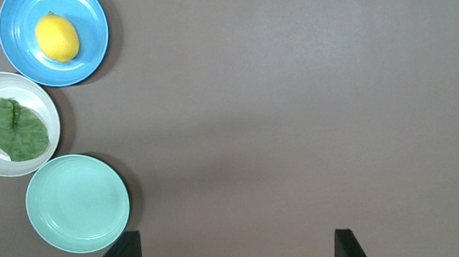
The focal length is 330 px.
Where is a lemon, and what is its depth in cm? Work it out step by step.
Pixel: (57, 37)
Edge pixels: (41, 49), (73, 26)
Span in pixels = √((73 - 41)² + (49 - 26)²) = 39 px
True span ≈ 6.6 cm
Distance from the camera = focal length · true span / span in pixels = 330 · 6.6 / 39 = 55.8 cm
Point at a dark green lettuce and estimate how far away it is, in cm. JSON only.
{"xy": [17, 131], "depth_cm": 62.2}
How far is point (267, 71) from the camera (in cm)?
62.4
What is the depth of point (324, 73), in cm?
62.5
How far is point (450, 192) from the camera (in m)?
0.655
